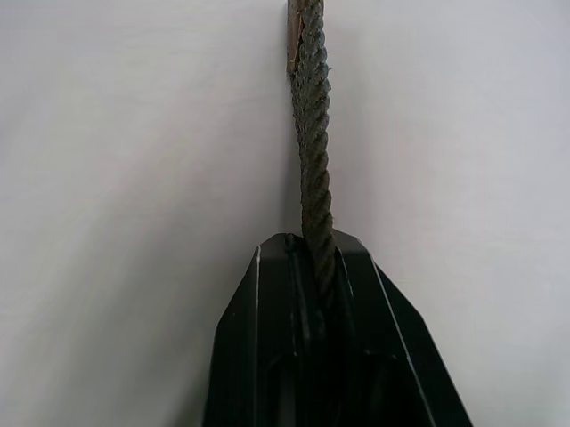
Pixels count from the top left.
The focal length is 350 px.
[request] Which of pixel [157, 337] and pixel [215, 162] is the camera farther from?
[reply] pixel [215, 162]
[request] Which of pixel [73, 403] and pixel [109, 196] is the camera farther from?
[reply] pixel [109, 196]
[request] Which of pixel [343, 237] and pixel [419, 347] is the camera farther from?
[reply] pixel [343, 237]
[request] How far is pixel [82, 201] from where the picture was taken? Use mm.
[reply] about 99 mm
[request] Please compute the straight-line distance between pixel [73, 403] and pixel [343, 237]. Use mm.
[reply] about 71 mm
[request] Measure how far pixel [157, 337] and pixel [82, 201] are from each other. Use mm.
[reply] about 46 mm
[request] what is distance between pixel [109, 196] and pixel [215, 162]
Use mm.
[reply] about 32 mm
